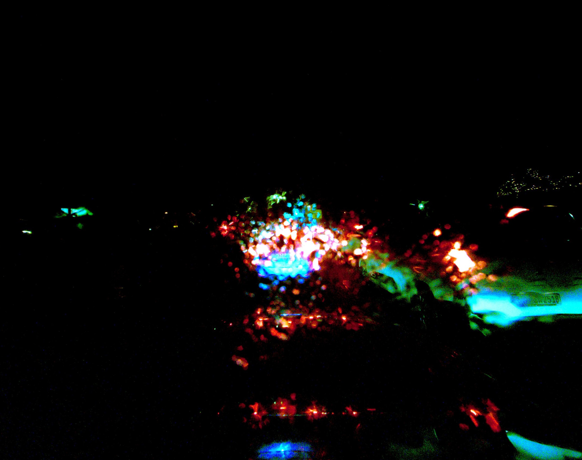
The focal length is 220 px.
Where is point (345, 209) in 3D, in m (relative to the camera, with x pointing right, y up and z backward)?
(11.82, 4.46, -47.42)

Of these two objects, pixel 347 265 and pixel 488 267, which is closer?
pixel 488 267

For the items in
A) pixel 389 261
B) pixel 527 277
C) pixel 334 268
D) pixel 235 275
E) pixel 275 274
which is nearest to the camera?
pixel 527 277

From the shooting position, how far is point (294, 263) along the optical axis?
224 inches

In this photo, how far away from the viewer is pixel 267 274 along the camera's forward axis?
5697 millimetres

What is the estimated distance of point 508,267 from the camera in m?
2.54

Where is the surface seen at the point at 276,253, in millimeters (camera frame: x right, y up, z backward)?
(-369, -587, -5730)

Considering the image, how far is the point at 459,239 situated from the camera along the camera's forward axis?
106 inches

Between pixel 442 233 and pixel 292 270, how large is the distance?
353 cm

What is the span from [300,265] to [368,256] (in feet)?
5.91

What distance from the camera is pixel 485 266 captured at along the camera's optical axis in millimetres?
2572

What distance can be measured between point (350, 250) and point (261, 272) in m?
5.28

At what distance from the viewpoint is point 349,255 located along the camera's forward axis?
9.81m

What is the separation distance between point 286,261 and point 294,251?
33cm

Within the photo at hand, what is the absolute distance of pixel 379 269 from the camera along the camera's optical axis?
487cm

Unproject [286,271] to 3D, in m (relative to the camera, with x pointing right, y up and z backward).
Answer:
(-0.12, -1.05, -5.64)

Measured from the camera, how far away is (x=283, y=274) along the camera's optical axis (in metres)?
5.68

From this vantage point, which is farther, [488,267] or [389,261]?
[389,261]

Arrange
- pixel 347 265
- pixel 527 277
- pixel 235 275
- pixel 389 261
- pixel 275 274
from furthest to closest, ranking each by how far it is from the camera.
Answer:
1. pixel 347 265
2. pixel 235 275
3. pixel 275 274
4. pixel 389 261
5. pixel 527 277

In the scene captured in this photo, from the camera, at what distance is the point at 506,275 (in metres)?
2.53

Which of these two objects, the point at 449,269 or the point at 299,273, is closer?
the point at 449,269

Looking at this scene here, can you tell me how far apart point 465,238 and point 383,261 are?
6.70 feet

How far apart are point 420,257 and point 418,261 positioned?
74 millimetres
